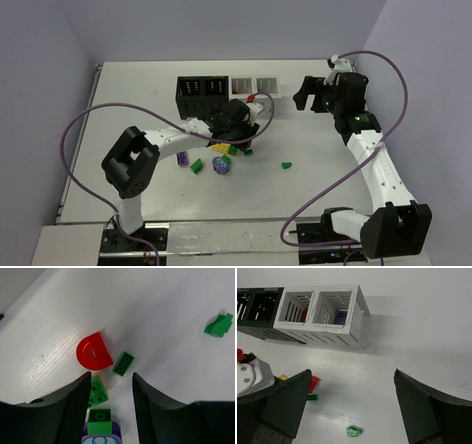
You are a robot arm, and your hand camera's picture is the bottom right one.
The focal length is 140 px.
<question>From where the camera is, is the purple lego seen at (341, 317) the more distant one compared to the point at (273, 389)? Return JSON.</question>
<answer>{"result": true}</answer>
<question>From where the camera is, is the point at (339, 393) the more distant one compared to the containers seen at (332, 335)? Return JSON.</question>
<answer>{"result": true}</answer>
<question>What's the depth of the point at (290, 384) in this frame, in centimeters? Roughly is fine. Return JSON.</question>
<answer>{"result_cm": 10}</answer>
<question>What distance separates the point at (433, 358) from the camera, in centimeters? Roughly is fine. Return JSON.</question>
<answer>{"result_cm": 34}</answer>
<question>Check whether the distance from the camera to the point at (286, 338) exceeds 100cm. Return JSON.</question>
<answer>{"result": false}</answer>
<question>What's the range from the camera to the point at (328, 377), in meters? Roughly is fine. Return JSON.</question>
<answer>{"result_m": 0.41}</answer>
